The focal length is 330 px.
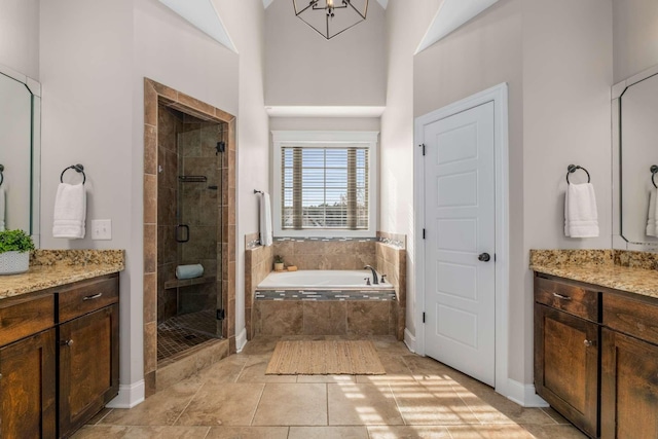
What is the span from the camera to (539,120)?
7.32 ft

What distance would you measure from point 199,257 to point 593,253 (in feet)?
12.1

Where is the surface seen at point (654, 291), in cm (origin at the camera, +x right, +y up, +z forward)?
(144, -32, 147)

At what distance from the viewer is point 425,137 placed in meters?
2.95

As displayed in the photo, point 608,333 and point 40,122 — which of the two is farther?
point 40,122

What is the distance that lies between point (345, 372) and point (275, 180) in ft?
9.52

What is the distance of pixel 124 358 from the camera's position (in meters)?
2.19

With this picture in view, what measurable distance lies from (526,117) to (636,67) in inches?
28.1

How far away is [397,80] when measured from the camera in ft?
12.1

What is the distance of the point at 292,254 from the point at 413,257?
6.79ft

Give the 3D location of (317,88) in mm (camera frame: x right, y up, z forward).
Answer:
(-153, 1687, 4305)

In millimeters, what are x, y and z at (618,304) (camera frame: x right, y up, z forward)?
(1420, -419, 1635)

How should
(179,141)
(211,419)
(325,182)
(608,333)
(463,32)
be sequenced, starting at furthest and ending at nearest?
(325,182), (179,141), (463,32), (211,419), (608,333)

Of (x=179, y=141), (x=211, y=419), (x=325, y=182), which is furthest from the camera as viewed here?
(x=325, y=182)

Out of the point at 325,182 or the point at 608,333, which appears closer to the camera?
the point at 608,333

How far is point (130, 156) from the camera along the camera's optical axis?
2.19m

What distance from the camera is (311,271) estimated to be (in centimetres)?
455

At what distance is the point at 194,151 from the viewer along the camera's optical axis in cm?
393

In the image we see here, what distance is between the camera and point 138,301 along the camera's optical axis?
2.22 metres

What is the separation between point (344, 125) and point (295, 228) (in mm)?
1628

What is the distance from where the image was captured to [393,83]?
389cm

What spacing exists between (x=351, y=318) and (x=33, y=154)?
9.61ft
